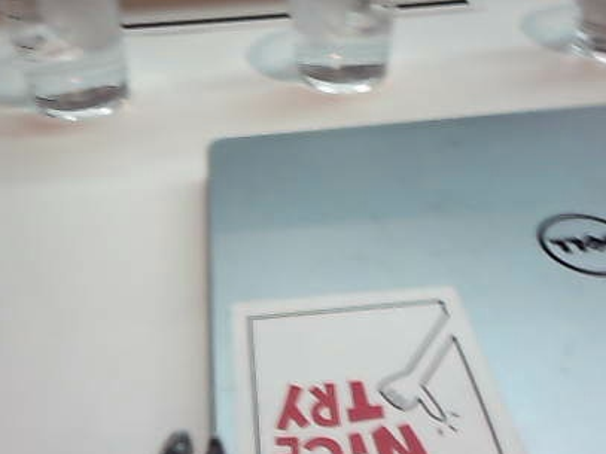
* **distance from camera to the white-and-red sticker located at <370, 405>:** 23.4 centimetres
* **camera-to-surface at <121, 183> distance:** 37.6 centimetres
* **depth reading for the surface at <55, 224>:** 34.7 centimetres
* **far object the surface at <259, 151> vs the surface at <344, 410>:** The surface at <259, 151>
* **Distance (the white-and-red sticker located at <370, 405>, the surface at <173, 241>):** 14.3 centimetres
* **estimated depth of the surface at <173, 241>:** 33.4 centimetres
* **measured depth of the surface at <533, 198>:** 32.3 centimetres
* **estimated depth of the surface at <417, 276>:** 28.2 centimetres
